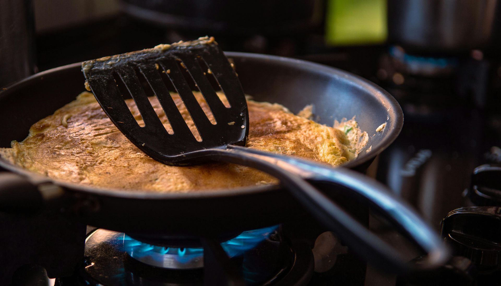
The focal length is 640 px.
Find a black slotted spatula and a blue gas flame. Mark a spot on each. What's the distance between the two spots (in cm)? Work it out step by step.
Black slotted spatula: at (235, 134), depth ≈ 45.4 cm
Blue gas flame: at (198, 252), depth ≈ 41.7 cm
Offset across the image ≈ 8.0 cm
Depth offset = 45.4 - 41.7 = 3.7 cm
Straight-line distance = √(offset across the image² + depth offset²) = √(8.0² + 3.7²) = 8.8 cm
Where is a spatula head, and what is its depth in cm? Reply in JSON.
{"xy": [158, 83], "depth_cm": 46.2}
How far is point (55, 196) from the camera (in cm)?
33.3
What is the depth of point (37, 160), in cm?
44.4
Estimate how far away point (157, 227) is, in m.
0.348
